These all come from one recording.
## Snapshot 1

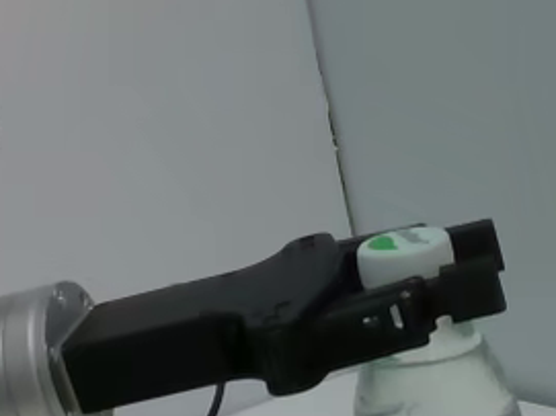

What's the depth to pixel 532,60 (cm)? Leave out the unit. 72.9
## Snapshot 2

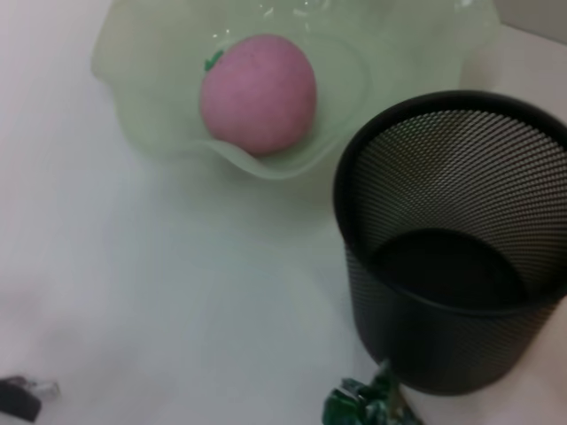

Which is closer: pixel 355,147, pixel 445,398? pixel 355,147
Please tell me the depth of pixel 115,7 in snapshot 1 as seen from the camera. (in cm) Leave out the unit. 87.6
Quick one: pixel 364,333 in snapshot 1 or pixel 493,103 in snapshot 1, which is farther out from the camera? pixel 493,103 in snapshot 1
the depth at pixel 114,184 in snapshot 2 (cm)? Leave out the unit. 32.5
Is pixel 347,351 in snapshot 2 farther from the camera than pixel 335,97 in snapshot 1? no
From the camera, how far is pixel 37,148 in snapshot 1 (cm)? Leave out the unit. 85.7
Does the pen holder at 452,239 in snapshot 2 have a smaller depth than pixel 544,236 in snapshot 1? yes
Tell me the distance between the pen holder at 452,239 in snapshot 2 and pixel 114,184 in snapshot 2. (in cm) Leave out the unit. 19.7
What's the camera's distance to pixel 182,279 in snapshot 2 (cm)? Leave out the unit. 28.3
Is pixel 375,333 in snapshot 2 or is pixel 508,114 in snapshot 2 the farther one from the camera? pixel 375,333 in snapshot 2
